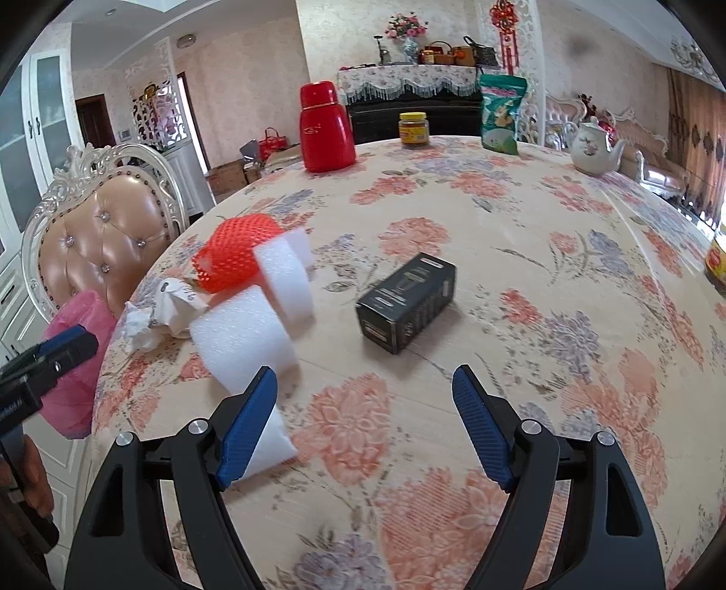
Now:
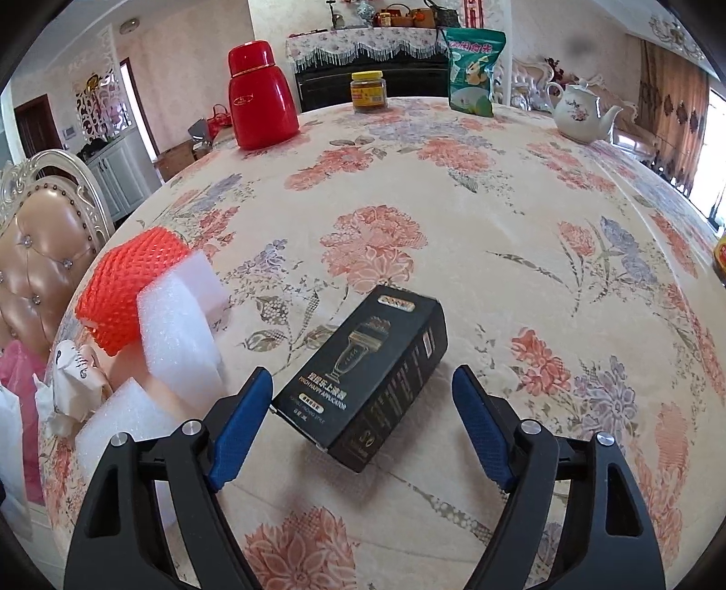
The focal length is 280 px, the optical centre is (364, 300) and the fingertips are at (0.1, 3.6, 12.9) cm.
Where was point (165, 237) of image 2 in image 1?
[268, 219]
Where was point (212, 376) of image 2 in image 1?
[306, 301]
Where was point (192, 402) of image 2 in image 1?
[290, 316]
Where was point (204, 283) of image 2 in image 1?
[302, 248]
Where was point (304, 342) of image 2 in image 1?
[367, 287]
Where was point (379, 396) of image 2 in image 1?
[418, 308]
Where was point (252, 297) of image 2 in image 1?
[331, 264]
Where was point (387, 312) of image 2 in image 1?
[427, 266]
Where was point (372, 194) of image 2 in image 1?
[415, 210]
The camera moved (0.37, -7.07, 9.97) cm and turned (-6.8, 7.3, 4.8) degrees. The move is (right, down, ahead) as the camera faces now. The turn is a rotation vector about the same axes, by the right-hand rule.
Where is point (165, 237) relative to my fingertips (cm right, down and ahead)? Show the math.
In image 1: (268, 219)
Lens distortion: too large to triangulate
Estimated depth ≈ 19.4 cm
Right of the camera ≈ -17.4 cm
Down from the camera ≈ -5.5 cm
From the fingertips = (right, down, depth) − fingertips = (-17.4, -5.5, 19.4) − (0.1, 3.6, 12.9) = (-17.5, -9.1, 6.5) cm
Between the fingers? no
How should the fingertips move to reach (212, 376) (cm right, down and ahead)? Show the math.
In image 1: (306, 301)
Lens distortion: too large to triangulate
Estimated depth ≈ 13.9 cm
Right of the camera ≈ -8.7 cm
Down from the camera ≈ 4.4 cm
From the fingertips = (right, down, depth) − fingertips = (-8.7, 4.4, 13.9) − (0.1, 3.6, 12.9) = (-8.8, 0.8, 1.0) cm
Between the fingers? no
